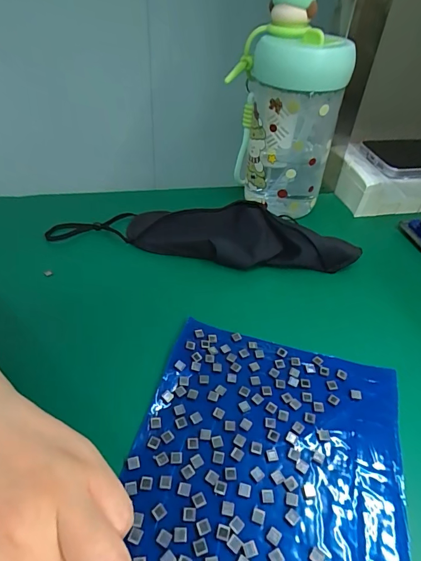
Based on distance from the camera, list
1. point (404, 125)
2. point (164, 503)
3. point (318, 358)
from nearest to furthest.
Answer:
point (164, 503)
point (318, 358)
point (404, 125)

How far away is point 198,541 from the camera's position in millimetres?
178

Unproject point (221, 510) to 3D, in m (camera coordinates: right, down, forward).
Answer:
(0.006, 0.119, 0.189)

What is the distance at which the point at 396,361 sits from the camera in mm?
383

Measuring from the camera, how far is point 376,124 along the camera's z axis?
1.522 ft

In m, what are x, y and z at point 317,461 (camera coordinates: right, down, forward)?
(0.062, 0.104, 0.210)

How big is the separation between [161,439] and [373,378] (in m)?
0.150

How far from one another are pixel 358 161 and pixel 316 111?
118 millimetres

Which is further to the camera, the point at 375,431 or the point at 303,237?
the point at 303,237

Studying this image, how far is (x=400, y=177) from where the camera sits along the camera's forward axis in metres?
0.390

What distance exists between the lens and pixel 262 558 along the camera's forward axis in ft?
0.575

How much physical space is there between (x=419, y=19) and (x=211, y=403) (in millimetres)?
391

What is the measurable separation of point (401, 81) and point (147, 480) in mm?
463

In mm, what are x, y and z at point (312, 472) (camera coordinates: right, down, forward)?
(57, 108, 205)

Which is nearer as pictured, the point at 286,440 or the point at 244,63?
the point at 286,440

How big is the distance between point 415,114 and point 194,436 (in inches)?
18.63

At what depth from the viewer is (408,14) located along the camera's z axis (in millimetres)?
329

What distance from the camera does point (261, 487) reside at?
0.198 metres

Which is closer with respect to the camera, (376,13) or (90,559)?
(90,559)

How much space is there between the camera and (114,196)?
1.397 ft

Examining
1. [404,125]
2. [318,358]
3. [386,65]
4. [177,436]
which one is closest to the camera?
[177,436]

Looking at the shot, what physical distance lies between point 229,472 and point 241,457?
0.036 feet

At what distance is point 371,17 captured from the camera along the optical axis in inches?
12.63
